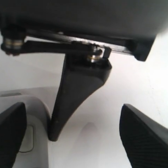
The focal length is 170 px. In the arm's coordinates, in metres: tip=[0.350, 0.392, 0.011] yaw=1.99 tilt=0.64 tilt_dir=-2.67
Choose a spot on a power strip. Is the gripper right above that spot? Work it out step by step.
Power strip: at (38, 140)
Where the gripper would land: (73, 125)
Error right in the picture ≈ -0.023 m
Error up in the picture ≈ -0.010 m
Picture right, in the arm's axes = (cos(yaw), sin(yaw)) = (cos(1.99), sin(1.99)) = (-0.407, 0.913)
Picture up, in the arm's axes = (-sin(yaw), cos(yaw)) = (-0.913, -0.407)
Move = error right * picture right + error up * picture up = -0.023 * (-0.407, 0.913) + (-0.010) * (-0.913, -0.407) = (0.018, -0.017) m
New position = tip + move = (0.350, 0.392) + (0.018, -0.017) = (0.368, 0.375) m
Distance to move = sqrt(0.018^2 + (-0.017)^2) = 0.025 m
Lined up (within 0.02 m)? 0.025 >= 0.02, so no
